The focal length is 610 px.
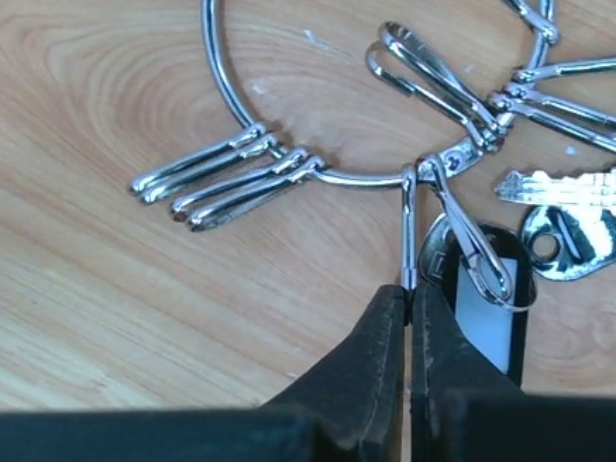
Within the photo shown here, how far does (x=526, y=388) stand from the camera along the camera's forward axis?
15.1cm

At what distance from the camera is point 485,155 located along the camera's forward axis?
14.4 cm

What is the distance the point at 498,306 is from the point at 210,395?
0.081 meters

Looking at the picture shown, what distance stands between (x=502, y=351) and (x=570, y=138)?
5.5 centimetres

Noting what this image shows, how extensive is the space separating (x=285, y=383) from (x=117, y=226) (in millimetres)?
60

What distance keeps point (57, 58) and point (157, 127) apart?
0.031 meters

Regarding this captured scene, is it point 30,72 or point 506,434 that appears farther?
point 30,72

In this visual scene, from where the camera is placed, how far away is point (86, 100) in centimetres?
16.4

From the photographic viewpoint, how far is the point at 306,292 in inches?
6.28

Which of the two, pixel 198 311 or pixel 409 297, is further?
pixel 198 311

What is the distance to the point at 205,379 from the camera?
0.169 meters

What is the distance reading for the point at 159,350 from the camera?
6.70 inches

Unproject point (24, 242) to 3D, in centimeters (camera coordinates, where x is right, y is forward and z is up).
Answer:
(-7.4, 17.4, -0.3)

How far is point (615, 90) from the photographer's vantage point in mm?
136

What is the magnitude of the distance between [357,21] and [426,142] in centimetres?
3.4

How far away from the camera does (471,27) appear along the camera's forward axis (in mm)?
141

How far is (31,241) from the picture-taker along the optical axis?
17.3cm

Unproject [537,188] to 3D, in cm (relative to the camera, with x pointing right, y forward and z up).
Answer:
(5.6, 14.1, 1.0)

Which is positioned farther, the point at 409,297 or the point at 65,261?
the point at 65,261

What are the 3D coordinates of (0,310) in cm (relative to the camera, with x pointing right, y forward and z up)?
(-8.2, 17.8, -2.2)

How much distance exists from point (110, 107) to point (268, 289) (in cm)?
6.1

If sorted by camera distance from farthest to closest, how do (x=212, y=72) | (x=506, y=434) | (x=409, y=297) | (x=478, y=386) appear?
(x=212, y=72) > (x=409, y=297) > (x=478, y=386) > (x=506, y=434)

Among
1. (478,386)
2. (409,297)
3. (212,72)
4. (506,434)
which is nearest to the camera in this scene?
(506,434)
